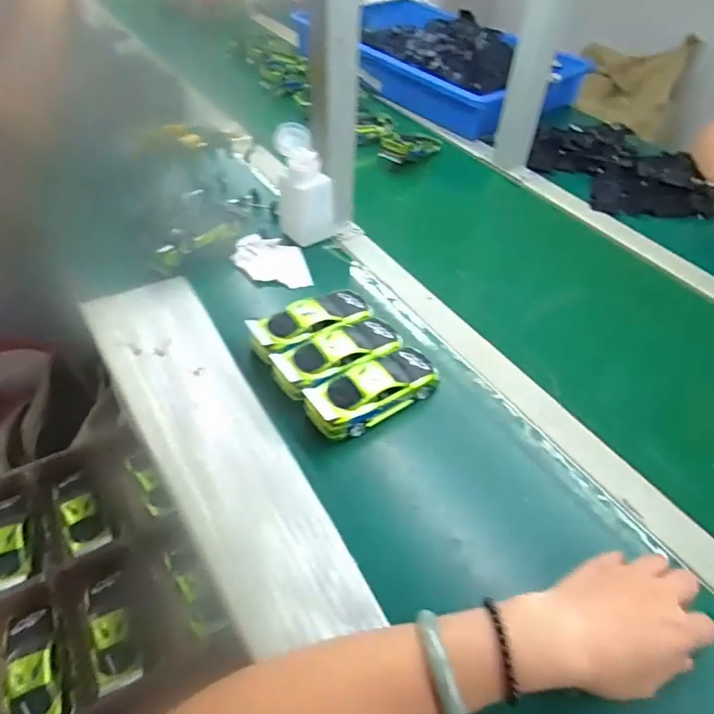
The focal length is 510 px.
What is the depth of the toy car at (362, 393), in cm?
47.2
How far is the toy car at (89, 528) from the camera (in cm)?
59.0
